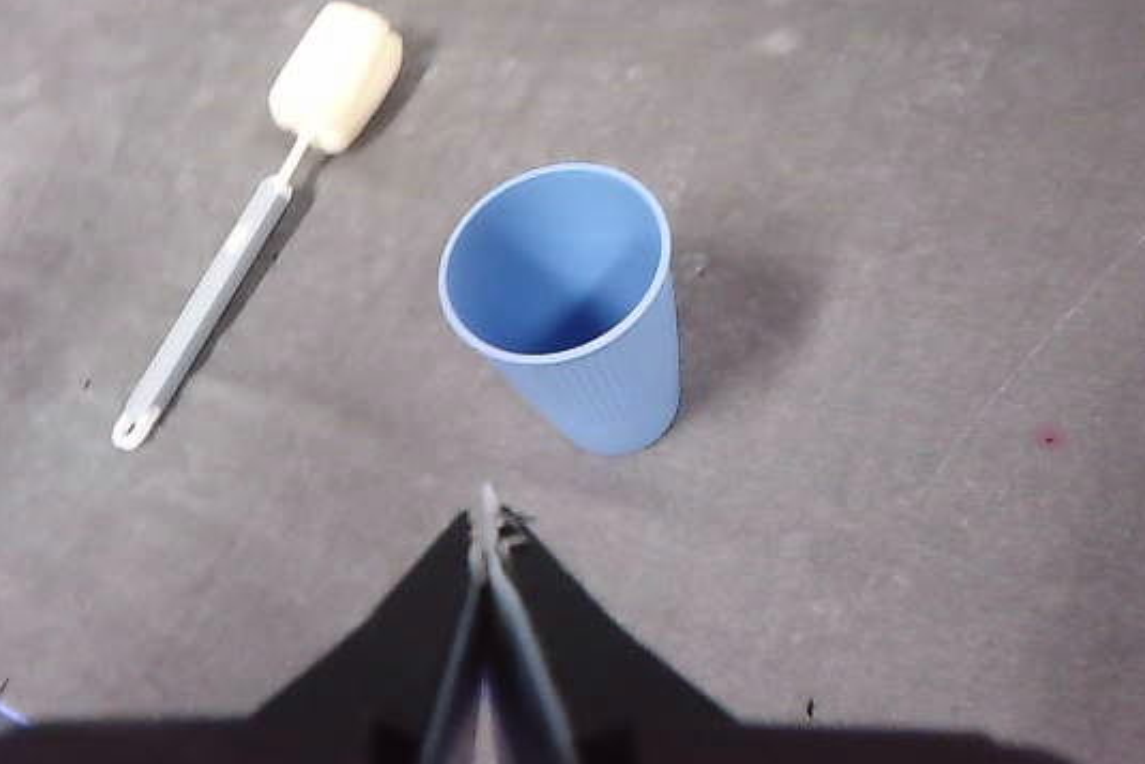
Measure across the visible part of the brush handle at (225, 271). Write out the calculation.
True size ≈ 17.8 cm
Edge pixels: (119, 448), (289, 166)
Size in pixels = √((289 − 119)² + (448 − 166)²) = 329 px
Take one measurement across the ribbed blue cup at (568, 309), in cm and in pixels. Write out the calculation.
True size ≈ 7.7 cm
Edge pixels: (447, 318), (672, 303)
Size in pixels = √((672 − 447)² + (318 − 303)²) = 225 px
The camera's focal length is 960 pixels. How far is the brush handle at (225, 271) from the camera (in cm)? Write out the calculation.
Distance from the camera = focal length × true size ÷ size in pixels = 960 × 17.8 ÷ 329 = 51.9 cm
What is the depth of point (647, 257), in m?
0.358
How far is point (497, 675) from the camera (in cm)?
11.1
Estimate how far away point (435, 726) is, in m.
0.085
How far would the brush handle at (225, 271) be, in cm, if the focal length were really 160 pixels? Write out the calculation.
Distance from the camera = focal length × true size ÷ size in pixels = 160 × 17.8 ÷ 329 = 8.7 cm
